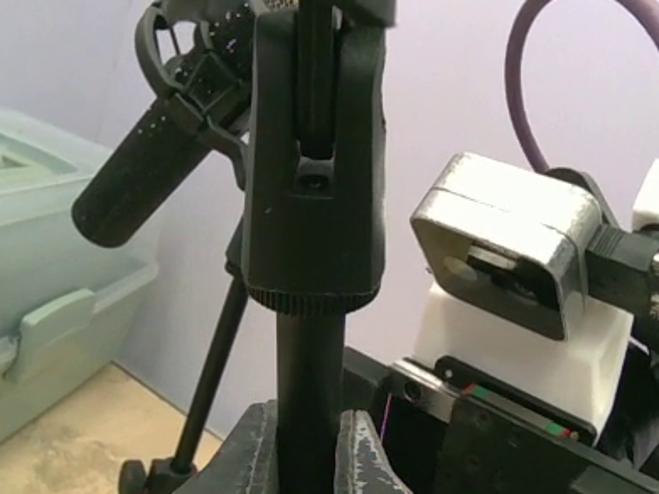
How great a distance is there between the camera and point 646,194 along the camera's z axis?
0.18 m

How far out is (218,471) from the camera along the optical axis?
0.335 feet

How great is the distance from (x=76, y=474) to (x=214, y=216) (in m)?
0.30

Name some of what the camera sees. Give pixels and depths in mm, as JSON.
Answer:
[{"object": "clip", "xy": [312, 182], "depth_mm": 103}]

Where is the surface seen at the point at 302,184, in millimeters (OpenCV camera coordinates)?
(-4, -9, 103)

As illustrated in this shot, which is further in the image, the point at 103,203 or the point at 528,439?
the point at 103,203

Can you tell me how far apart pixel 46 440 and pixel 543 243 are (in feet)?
1.80

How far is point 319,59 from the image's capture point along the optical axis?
0.10 metres

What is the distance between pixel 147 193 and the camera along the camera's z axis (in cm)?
40.0

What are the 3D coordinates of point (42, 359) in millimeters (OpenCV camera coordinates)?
(-215, 86, 548)

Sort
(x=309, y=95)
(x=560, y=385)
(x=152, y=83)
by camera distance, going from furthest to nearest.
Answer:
(x=152, y=83) > (x=560, y=385) > (x=309, y=95)

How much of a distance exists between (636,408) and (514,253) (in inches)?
4.27

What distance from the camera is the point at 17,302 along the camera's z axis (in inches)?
20.14

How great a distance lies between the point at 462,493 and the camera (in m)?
0.20

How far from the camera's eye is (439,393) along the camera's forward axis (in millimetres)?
203

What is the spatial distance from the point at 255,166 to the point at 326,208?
0.01 metres

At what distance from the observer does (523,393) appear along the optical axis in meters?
0.20

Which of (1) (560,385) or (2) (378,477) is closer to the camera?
(2) (378,477)
